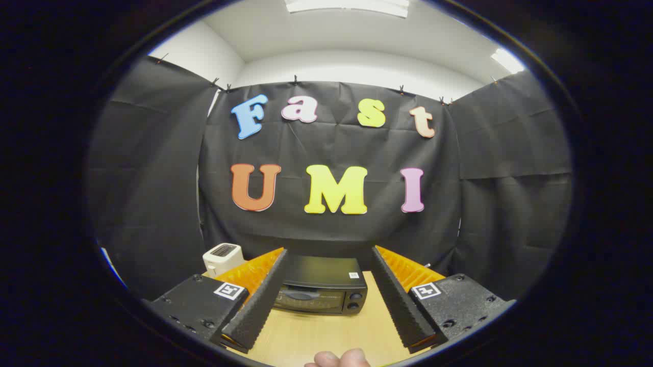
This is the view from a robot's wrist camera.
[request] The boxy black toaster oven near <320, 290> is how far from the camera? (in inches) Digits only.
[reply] 14.5
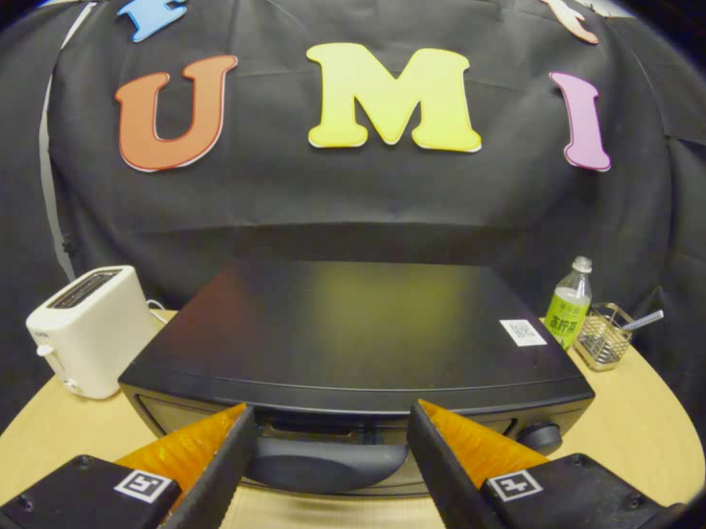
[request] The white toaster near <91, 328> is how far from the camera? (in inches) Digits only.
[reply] 11.7
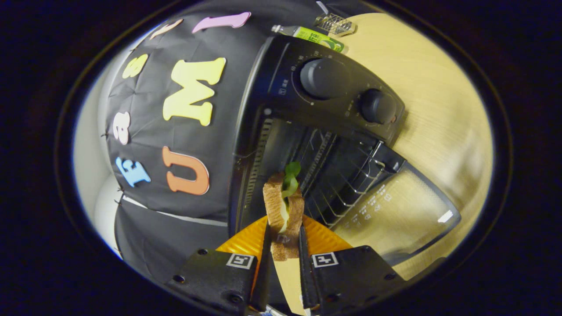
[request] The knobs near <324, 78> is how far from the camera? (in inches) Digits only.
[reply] 2.9
